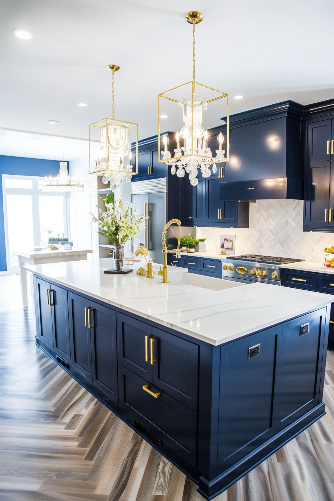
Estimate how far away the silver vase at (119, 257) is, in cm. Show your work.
Edge pixels: (118, 244), (118, 271)
Real size ≈ 26.1 cm
Size in pixels = 271 - 244 = 27 px
Focal length ≈ 340 px
Depth = focal length × real size / size in pixels = 340 × 26.1 / 27 = 328.7 cm
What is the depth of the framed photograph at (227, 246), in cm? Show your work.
Edge pixels: (227, 235), (227, 255)
Real size ≈ 32.0 cm
Size in pixels = 255 - 235 = 20 px
Depth = focal length × real size / size in pixels = 340 × 32.0 / 20 = 544.0 cm
